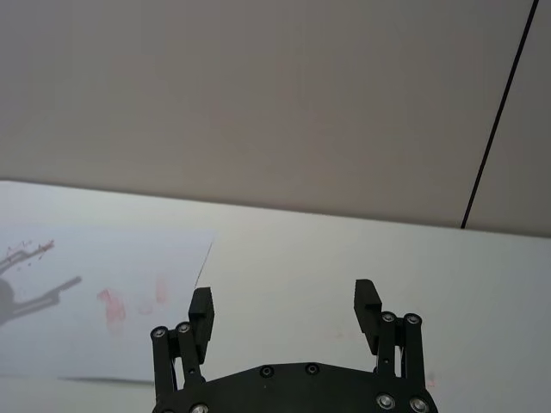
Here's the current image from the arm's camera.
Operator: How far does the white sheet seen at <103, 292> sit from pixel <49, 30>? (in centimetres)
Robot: Estimated: 33.0 cm.
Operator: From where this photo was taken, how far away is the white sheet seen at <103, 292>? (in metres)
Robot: It's about 0.352 m away.
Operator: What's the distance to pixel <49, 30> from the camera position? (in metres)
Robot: I'd estimate 0.414 m.
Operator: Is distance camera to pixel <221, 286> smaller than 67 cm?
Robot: yes
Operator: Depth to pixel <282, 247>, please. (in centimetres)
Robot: Pixel <282, 247> sits about 41.3 cm away.
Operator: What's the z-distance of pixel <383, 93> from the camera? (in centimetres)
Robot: Approximately 38.1 cm.
